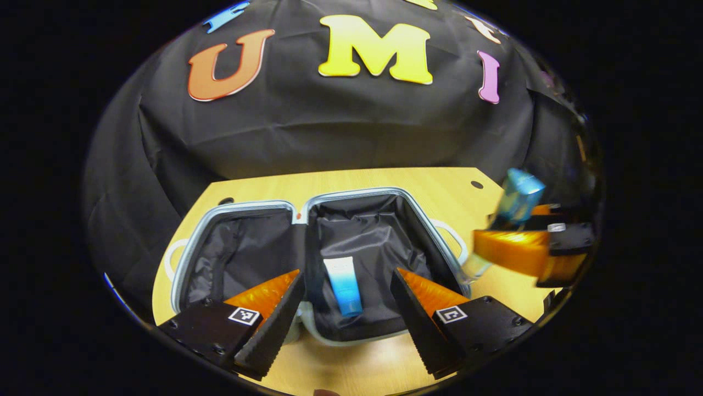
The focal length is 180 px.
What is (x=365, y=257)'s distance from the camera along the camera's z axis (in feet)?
0.927

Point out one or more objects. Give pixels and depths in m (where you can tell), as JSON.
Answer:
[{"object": "white-and-blue tube", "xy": [344, 286], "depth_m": 0.228}, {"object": "small suitcase", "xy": [187, 250]}, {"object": "bottle", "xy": [519, 198]}]

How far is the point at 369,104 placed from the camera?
41.4 cm

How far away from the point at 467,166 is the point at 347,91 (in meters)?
0.594

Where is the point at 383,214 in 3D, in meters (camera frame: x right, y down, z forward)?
(0.071, 0.037, 0.375)

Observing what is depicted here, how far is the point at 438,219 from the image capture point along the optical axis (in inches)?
15.41

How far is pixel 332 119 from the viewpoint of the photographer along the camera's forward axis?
1.418 feet

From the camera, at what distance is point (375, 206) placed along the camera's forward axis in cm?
36.7

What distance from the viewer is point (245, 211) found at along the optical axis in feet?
1.003

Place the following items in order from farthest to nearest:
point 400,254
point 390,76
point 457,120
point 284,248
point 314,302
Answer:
point 457,120 > point 390,76 > point 400,254 > point 284,248 > point 314,302

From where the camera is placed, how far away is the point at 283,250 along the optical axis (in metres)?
0.253

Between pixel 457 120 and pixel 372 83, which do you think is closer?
pixel 372 83

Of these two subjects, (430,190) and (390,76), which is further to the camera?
(430,190)

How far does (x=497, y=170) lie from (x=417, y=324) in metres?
0.956

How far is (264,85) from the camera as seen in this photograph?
0.328 metres

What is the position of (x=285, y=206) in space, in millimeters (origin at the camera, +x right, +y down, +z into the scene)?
(-127, 14, 322)

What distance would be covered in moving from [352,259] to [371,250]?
41 millimetres

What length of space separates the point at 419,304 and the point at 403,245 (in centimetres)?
23.5
